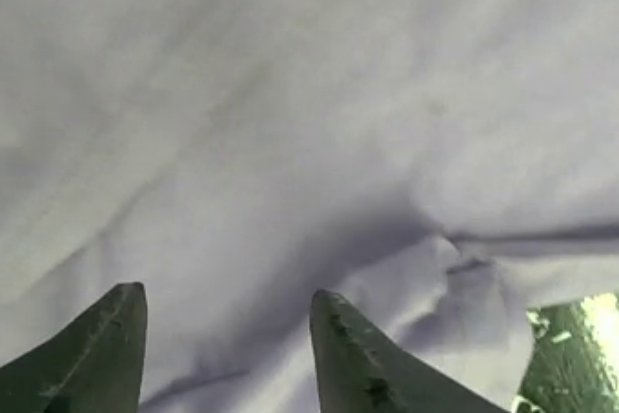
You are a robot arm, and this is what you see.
Q: How big is the sideways gap from the hand to the cloth at pixel (443, 46), and which way?
A: 6 centimetres to the right, approximately.
Q: 10 centimetres forward along the gripper axis — would that still leave it short of the cloth at pixel (443, 46)?
A: No
